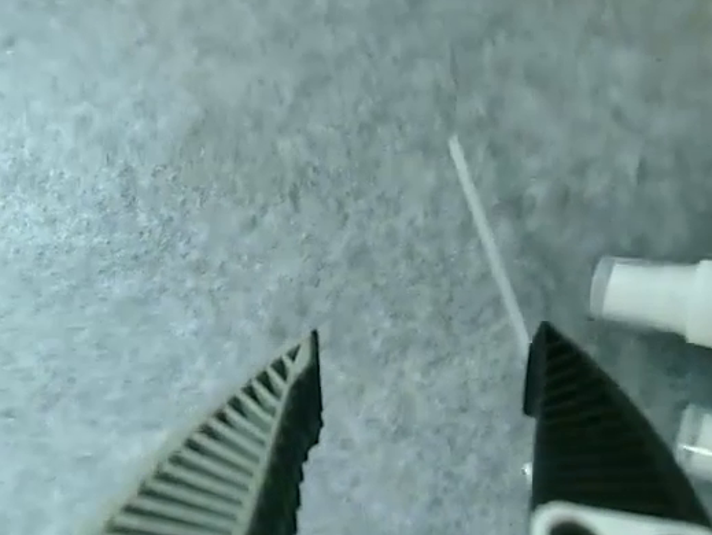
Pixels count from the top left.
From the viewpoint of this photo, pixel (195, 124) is 27.4 cm away.
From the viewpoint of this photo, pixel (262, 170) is 25.3 cm away.
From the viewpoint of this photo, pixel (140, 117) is 28.7 cm away.
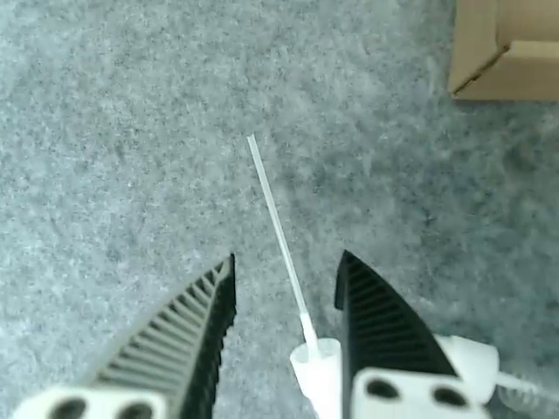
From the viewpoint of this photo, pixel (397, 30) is 17.2 cm away.
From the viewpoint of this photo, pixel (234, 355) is 20.3 cm away.
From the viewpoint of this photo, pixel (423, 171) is 17.6 cm away.
